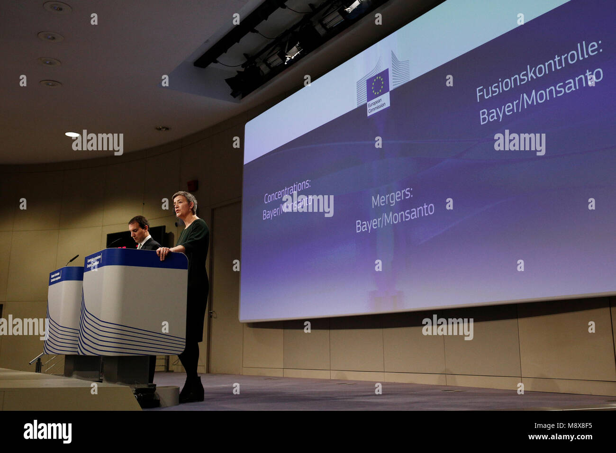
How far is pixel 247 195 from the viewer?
19.1 feet

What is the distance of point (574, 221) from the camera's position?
2.90m

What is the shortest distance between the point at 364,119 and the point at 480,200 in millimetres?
1392

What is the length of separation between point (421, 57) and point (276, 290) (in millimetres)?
2469

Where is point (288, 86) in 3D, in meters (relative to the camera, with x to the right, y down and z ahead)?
(-0.21, -1.53, 5.95)

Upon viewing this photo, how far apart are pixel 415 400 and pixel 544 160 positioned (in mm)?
1511

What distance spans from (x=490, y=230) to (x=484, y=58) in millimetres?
1122

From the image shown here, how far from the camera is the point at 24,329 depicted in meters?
8.05

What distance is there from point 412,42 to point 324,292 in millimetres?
2096

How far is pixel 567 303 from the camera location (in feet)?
10.5

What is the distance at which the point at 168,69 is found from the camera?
18.7 ft

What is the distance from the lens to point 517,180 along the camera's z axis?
10.5ft

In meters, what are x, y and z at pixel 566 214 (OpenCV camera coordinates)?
(1.39, -0.07, 2.94)

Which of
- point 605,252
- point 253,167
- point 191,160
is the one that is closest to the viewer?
point 605,252

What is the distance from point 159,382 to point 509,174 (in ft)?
10.8

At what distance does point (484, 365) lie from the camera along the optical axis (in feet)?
12.0

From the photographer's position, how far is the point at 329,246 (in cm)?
461

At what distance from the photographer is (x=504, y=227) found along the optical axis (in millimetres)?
3244

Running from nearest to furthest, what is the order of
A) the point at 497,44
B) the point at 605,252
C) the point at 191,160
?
1. the point at 605,252
2. the point at 497,44
3. the point at 191,160

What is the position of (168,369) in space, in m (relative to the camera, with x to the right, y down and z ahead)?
(-1.76, 1.80, 6.89)

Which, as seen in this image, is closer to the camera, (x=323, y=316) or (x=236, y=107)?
(x=323, y=316)

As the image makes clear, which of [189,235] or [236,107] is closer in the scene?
[189,235]

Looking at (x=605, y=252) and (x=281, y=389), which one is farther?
(x=281, y=389)
